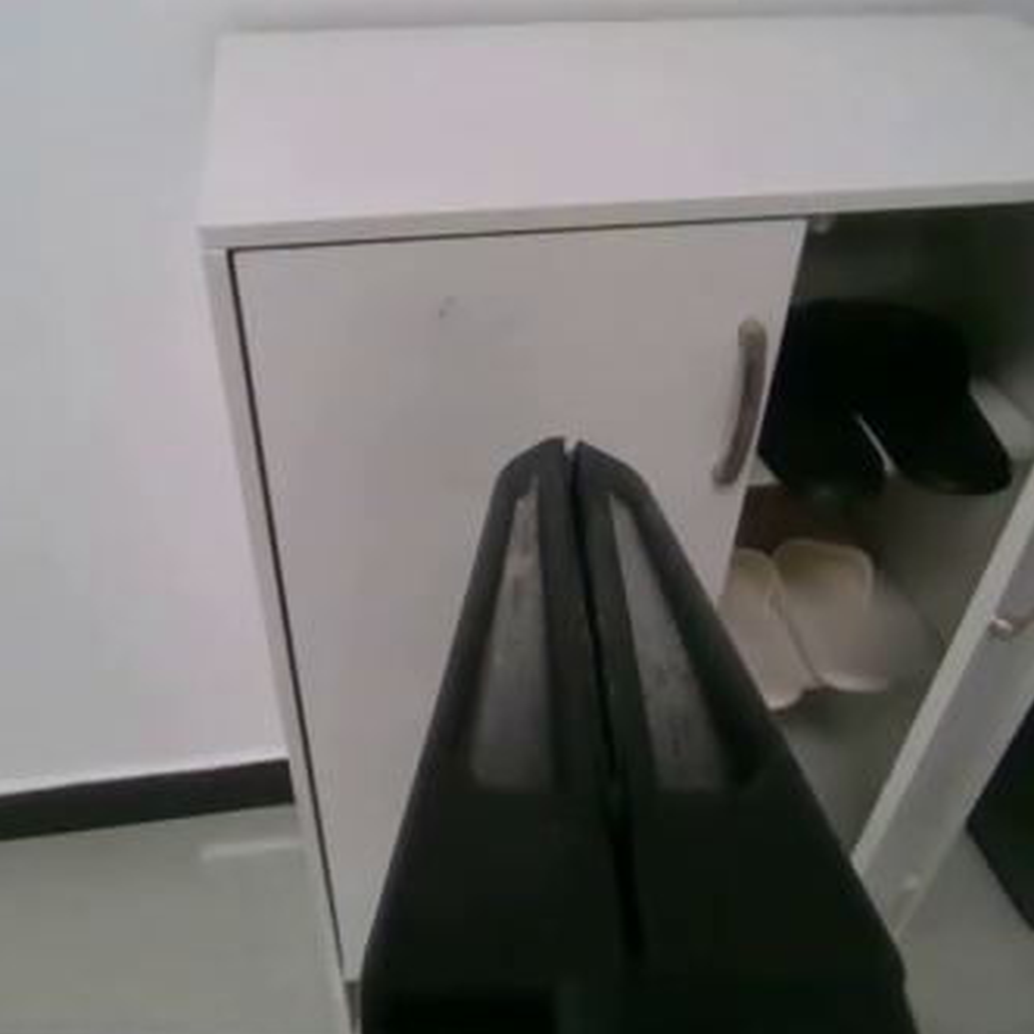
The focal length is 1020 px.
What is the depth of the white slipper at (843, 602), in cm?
92.1
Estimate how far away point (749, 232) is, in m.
0.490
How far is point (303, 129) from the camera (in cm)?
52.6
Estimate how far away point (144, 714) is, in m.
1.071
